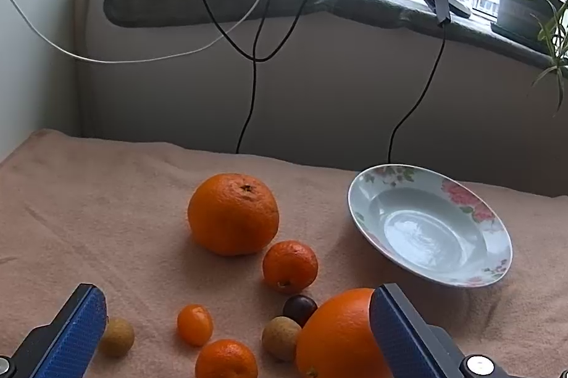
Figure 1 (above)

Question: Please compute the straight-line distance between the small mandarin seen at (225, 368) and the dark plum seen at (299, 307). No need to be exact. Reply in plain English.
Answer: I'd say 8 centimetres.

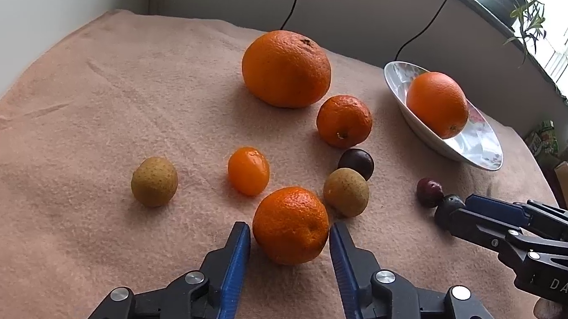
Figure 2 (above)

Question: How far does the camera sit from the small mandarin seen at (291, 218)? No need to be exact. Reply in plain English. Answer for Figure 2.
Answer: About 11 centimetres.

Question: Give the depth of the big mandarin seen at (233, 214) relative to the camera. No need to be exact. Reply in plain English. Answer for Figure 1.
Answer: 28 centimetres from the camera.

